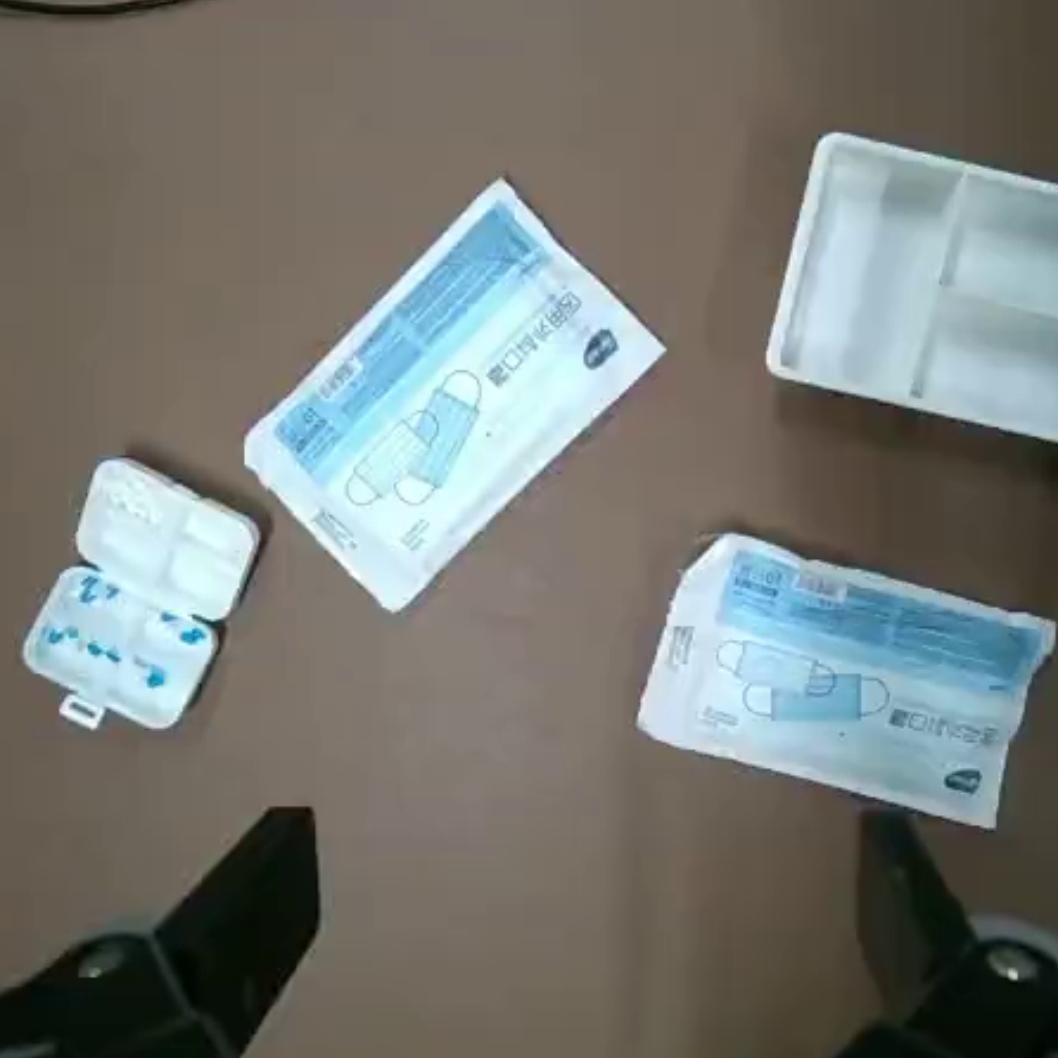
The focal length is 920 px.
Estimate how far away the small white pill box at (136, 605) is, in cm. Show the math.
True size ≈ 11.0 cm
Edge pixels: (60, 574), (216, 638)
Size in pixels = √((216 − 60)² + (638 − 574)²) = 169 px
Distance = focal length × true size / size in pixels = 920 × 11.0 / 169 = 59.9 cm
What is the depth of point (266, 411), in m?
0.591
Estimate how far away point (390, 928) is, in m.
0.634
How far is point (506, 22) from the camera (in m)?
0.558
